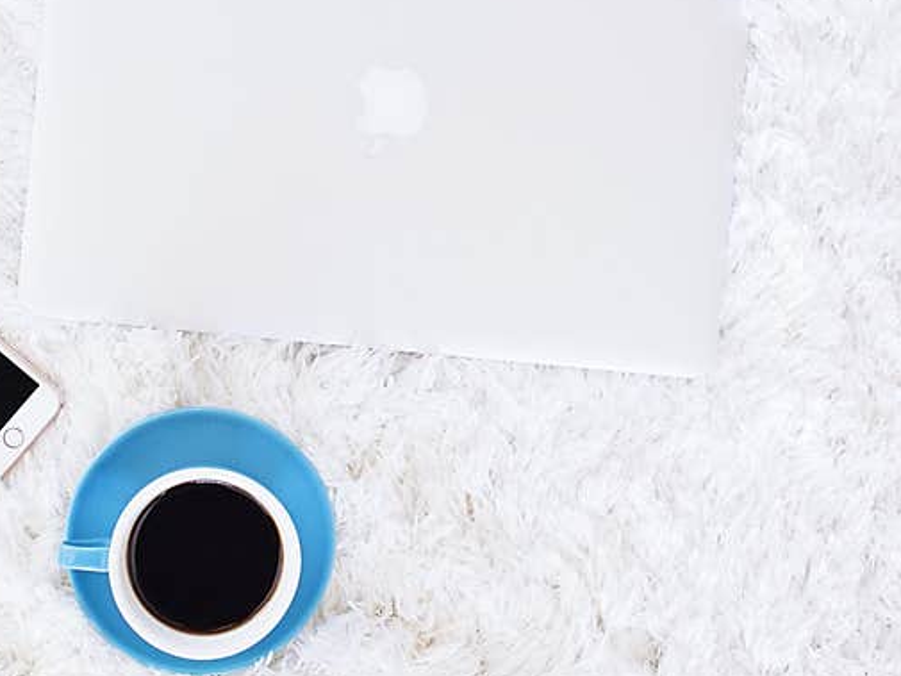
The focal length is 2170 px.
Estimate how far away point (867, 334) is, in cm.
114.6
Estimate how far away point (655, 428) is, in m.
1.138
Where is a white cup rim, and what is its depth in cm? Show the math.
Pixel: (193, 639)
Edges: (120, 614), (293, 521)
Apparent size = sqrt((293 - 120)**2 + (614 - 521)**2) = 196 px
Physical size ~ 9.7 cm
Depth = focal length * physical size / apparent size = 2170 * 9.7 / 196 = 107.4 cm
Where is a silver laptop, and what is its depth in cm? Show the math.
Pixel: (386, 107)
Edges: (43, 70), (734, 140)
Apparent size = sqrt((734 - 43)**2 + (140 - 70)**2) = 695 px
Physical size ~ 35.6 cm
Depth = focal length * physical size / apparent size = 2170 * 35.6 / 695 = 111.2 cm
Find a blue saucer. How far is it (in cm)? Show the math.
Pixel: (182, 452)
Edges: (65, 527), (329, 502)
Apparent size = sqrt((329 - 65)**2 + (527 - 502)**2) = 265 px
Physical size ~ 13.6 cm
Depth = focal length * physical size / apparent size = 2170 * 13.6 / 265 = 111.4 cm
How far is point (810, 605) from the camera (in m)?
1.143
